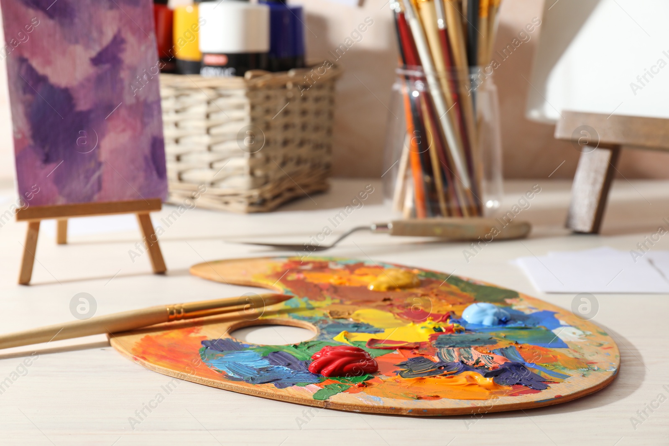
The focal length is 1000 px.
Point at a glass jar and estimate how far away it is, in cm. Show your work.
Position in the image: (443, 145)
Edges: (443, 74), (444, 216)
Size in the image = √((444 − 443)² + (216 − 74)²) = 142 px
Physical size ≈ 12.3 cm
Distance = focal length × physical size / size in the image = 1000 × 12.3 / 142 = 86.6 cm
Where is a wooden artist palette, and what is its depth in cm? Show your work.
Position in the image: (392, 337)
Edges: (119, 334), (617, 358)
Size in the image = √((617 − 119)² + (358 − 334)²) = 499 px
Physical size ≈ 31.2 cm
Distance = focal length × physical size / size in the image = 1000 × 31.2 / 499 = 62.5 cm
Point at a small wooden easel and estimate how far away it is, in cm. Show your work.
Position in the image: (87, 212)
Edges: (26, 232), (150, 223)
Size in the image = √((150 − 26)² + (232 − 223)²) = 124 px
Physical size ≈ 9.1 cm
Distance = focal length × physical size / size in the image = 1000 × 9.1 / 124 = 73.4 cm
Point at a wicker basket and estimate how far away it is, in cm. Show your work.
Position in the image: (249, 137)
Edges: (166, 149), (332, 123)
Size in the image = √((332 − 166)² + (149 − 123)²) = 168 px
Physical size ≈ 15.3 cm
Distance = focal length × physical size / size in the image = 1000 × 15.3 / 168 = 91.1 cm
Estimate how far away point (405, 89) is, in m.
0.874
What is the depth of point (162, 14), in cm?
92.7
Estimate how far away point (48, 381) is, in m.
0.595
